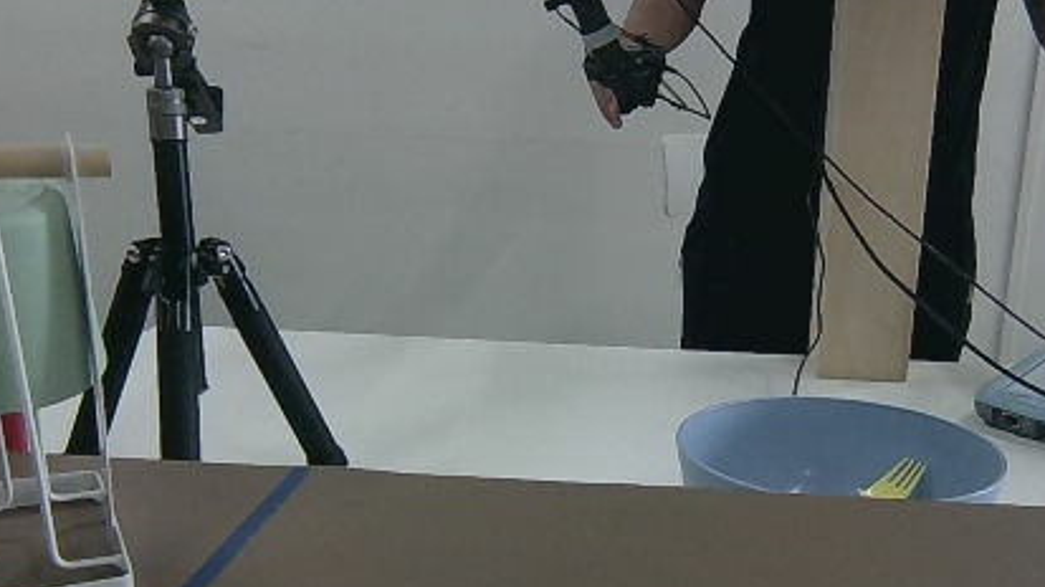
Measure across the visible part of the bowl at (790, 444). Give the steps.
True size ≈ 19.6 cm
Edge pixels: (676, 438), (1000, 454)
Apparent size = sqrt((1000 - 676)^2 + (454 - 438)^2) = 324 px
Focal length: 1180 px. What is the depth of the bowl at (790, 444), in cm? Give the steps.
Depth = focal length * true size / apparent size = 1180 * 19.6 / 324 = 71.4 cm
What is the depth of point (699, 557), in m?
0.532
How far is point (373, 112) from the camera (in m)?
2.395
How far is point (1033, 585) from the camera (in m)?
0.518
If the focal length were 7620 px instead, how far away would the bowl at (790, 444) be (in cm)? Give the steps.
Depth = focal length * true size / apparent size = 7620 * 19.6 / 324 = 461.0 cm
